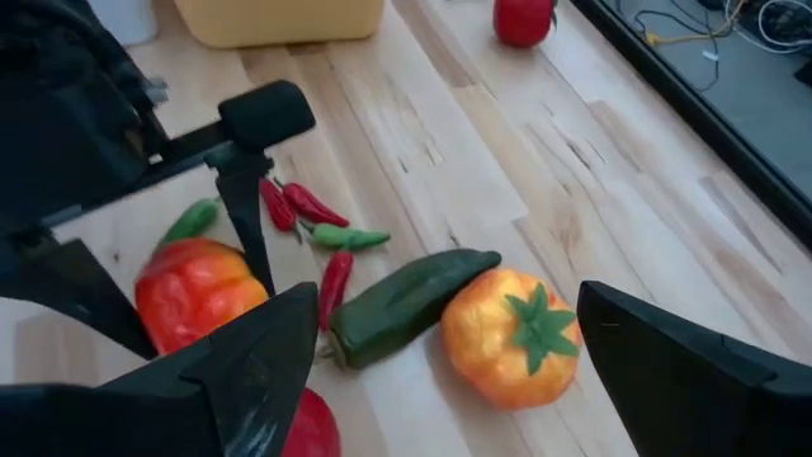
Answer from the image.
I need to point straight at the red tomato at (517,19). How much left/right, how much up/down in m? Answer in JSON. Count left and down as positive. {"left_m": -0.093, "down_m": -0.111}
Distance from the end of the fingers to the orange pepper at (198,290), please. (Unit: m) Answer in JSON. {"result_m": 0.147}
how far away is the green cucumber at (385,317) from the camera in this shot
(Unit: m) Answer in JSON. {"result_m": 0.247}
Is the red tomato at (517,19) still farther away than 0.7 m along the line the tool tip is pointing? Answer in JSON. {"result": false}
sideways and vertical correction to aim the gripper at the green cucumber at (385,317) in m? Answer in JSON. Count left and down as positive. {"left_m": 0.028, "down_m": 0.080}
